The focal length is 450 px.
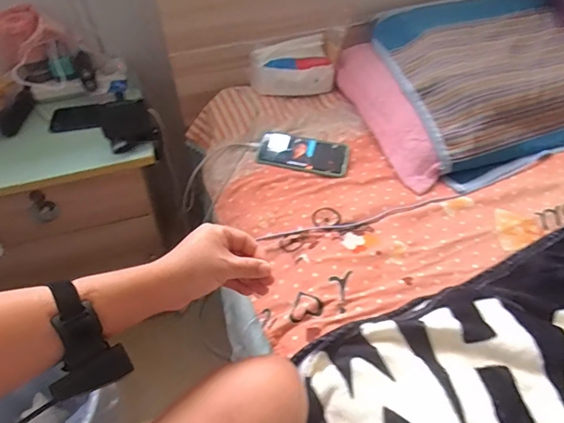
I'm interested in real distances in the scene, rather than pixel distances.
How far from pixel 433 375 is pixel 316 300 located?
6.99 inches

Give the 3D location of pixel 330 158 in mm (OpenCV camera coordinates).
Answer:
(87, -95, 803)

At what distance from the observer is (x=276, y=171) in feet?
2.60

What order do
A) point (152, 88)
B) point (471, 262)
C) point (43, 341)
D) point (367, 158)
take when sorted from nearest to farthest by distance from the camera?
1. point (43, 341)
2. point (471, 262)
3. point (367, 158)
4. point (152, 88)

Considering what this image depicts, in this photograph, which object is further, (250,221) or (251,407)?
(250,221)

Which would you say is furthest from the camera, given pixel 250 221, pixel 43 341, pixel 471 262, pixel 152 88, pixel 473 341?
pixel 152 88

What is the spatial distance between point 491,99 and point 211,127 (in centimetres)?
52.6

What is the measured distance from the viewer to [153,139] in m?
0.82

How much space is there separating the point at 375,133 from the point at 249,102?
25.8 cm

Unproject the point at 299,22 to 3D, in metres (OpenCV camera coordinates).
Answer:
(0.039, -0.413, 0.972)

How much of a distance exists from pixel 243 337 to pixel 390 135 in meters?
0.43

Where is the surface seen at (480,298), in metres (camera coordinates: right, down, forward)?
(0.249, 0.109, 0.560)

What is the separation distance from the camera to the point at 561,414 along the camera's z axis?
1.510 ft

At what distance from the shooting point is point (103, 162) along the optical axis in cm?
76.5

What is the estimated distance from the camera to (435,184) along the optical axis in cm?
75.9

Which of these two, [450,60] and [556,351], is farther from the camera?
[450,60]

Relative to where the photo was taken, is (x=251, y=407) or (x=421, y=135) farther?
(x=421, y=135)

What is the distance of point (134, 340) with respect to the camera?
107.0 centimetres

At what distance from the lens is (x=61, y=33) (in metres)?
0.89

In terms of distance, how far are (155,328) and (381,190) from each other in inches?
26.17

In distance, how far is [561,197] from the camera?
727 millimetres

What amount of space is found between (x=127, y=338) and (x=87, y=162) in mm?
498

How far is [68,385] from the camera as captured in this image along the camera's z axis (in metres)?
0.41
